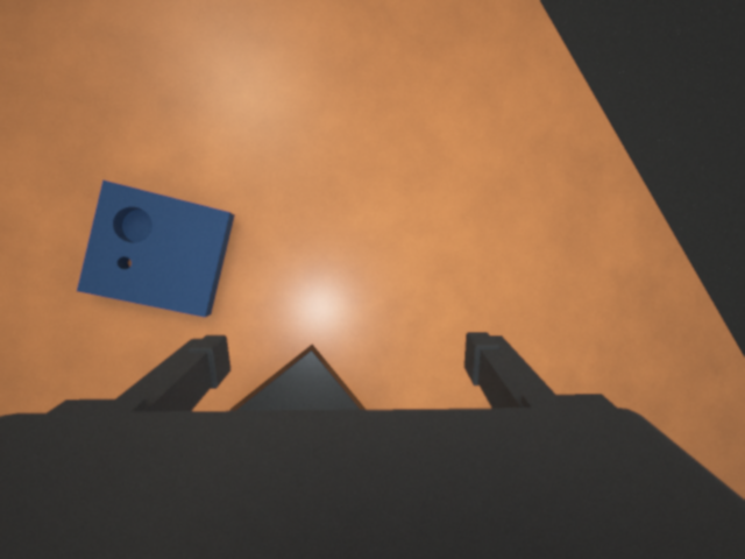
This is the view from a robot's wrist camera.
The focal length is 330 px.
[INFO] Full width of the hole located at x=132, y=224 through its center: 0.030 meters
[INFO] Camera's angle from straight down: 9°
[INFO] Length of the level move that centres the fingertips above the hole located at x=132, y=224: 0.181 meters
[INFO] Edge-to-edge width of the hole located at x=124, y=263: 0.011 meters
